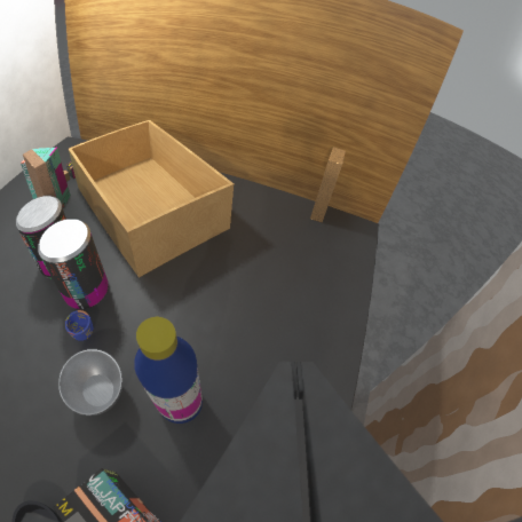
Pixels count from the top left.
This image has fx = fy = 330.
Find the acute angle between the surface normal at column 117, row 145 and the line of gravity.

90 deg

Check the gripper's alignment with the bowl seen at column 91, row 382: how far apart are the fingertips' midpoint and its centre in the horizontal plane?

8 inches

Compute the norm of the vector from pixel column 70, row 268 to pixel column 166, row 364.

8 inches

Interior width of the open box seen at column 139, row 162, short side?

7 inches

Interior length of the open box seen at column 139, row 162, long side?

11 inches

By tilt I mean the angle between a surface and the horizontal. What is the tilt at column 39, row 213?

0 deg

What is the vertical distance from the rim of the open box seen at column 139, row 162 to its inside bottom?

4 inches

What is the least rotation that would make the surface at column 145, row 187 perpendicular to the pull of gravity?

0 deg

